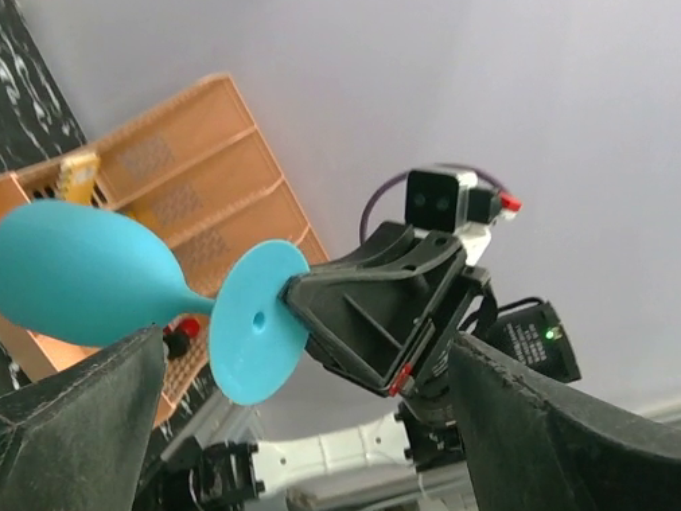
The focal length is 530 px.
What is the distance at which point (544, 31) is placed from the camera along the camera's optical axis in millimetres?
694

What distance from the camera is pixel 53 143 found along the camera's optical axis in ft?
2.452

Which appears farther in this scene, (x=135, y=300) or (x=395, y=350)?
(x=395, y=350)

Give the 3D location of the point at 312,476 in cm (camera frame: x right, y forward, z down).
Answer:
(-3.3, 62.3, 26.6)

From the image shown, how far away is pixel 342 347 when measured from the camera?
0.865 feet

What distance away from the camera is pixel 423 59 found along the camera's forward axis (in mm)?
734

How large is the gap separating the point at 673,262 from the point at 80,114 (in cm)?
91.4

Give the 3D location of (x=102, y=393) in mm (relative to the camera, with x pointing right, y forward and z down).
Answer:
(-47, 101, 28)

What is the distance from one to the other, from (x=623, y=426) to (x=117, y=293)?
21.5 cm

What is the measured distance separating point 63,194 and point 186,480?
389 mm

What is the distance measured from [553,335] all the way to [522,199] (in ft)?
1.468

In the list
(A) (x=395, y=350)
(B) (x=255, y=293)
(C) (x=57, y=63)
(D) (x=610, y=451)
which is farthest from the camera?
(C) (x=57, y=63)

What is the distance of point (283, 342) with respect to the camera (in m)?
0.248

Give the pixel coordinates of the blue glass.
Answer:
(77, 274)

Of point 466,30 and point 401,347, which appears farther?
point 466,30

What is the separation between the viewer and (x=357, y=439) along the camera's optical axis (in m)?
0.640

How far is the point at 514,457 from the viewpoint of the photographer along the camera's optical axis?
98 millimetres

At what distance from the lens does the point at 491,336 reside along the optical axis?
35.2 centimetres
